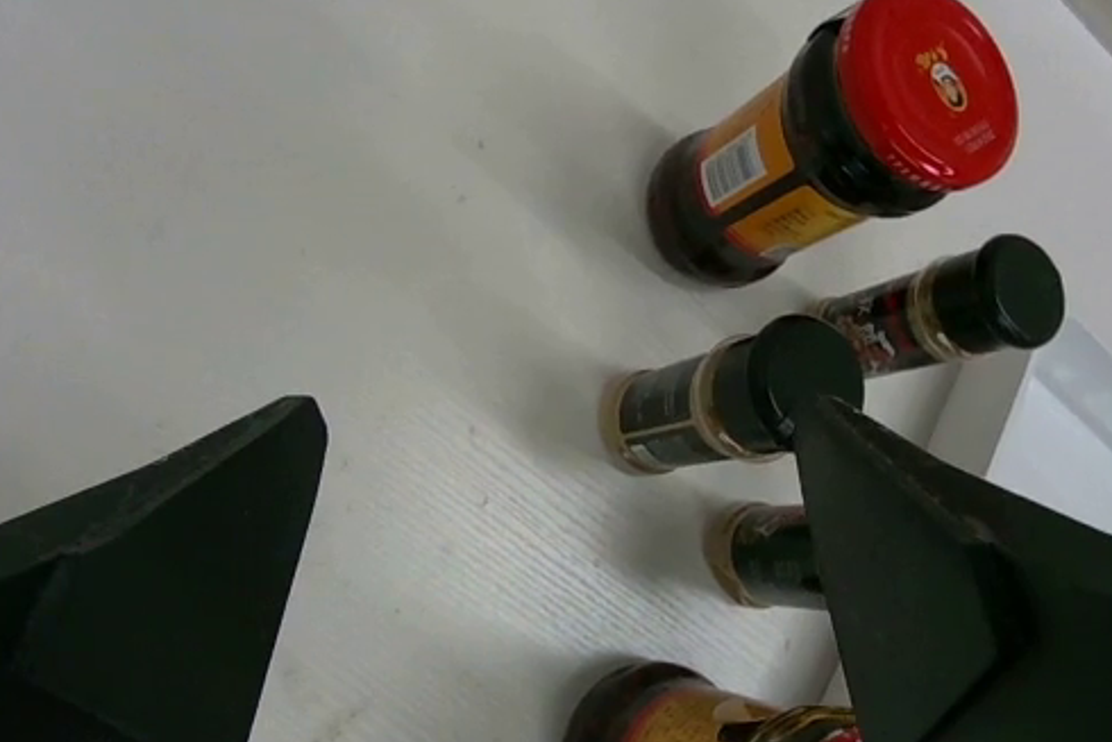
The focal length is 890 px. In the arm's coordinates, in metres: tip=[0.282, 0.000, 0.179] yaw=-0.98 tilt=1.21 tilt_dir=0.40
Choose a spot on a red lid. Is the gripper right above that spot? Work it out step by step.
Red lid: pixel (927, 80)
Where the gripper would land: (348, 494)
Error right in the image ≈ 0.129 m
Error up in the image ≈ 0.112 m
Image right, in the arm's axes = (cos(yaw), sin(yaw)) = (cos(-0.98), sin(-0.98)) = (0.557, -0.830)
Image up, in the arm's axes = (-sin(yaw), cos(yaw)) = (0.830, 0.557)
Move = error right × image right + error up × image up = 0.129 × (0.557, -0.830) + 0.112 × (0.830, 0.557) = (0.165, -0.045) m
Target = tip + move = (0.282, 0.000) + (0.165, -0.045) = (0.447, -0.045) m
Length of the move = √(0.165² + (-0.045)²) = 0.171 m
Lined up (within 0.02 m)? 0.171 ≥ 0.02, so no
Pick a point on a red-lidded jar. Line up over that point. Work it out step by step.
Red-lidded jar: pixel (890, 114)
Where the gripper would land: (348, 494)
Error right in the image ≈ 0.115 m
Error up in the image ≈ 0.098 m
Image right, in the arm's axes = (cos(yaw), sin(yaw)) = (cos(-0.98), sin(-0.98)) = (0.557, -0.830)
Image up, in the arm's axes = (-sin(yaw), cos(yaw)) = (0.830, 0.557)
Move = error right × image right + error up × image up = 0.115 × (0.557, -0.830) + 0.098 × (0.830, 0.557) = (0.145, -0.041) m
Target = tip + move = (0.282, 0.000) + (0.145, -0.041) = (0.427, -0.041) m
Length of the move = √(0.145² + (-0.041)²) = 0.151 m
Already lined up (within 0.02 m)? 0.151 ≥ 0.02, so no
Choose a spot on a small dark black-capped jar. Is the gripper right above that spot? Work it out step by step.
Small dark black-capped jar: pixel (997, 296)
Where the gripper would land: (348, 494)
Error right in the image ≈ 0.187 m
Error up in the image ≈ 0.063 m
Image right, in the arm's axes = (cos(yaw), sin(yaw)) = (cos(-0.98), sin(-0.98)) = (0.557, -0.830)
Image up, in the arm's axes = (-sin(yaw), cos(yaw)) = (0.830, 0.557)
Move = error right × image right + error up × image up = 0.187 × (0.557, -0.830) + 0.063 × (0.830, 0.557) = (0.156, -0.120) m
Target = tip + move = (0.282, 0.000) + (0.156, -0.120) = (0.438, -0.120) m
Length of the move = √(0.156² + (-0.120)²) = 0.197 m
Lined up (within 0.02 m)? 0.197 ≥ 0.02, so no
